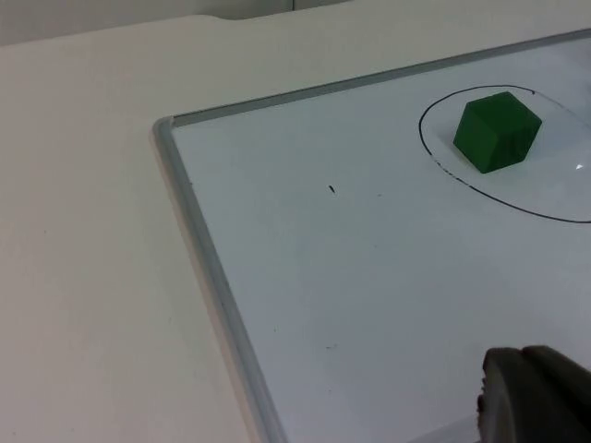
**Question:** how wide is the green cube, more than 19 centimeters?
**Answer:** no

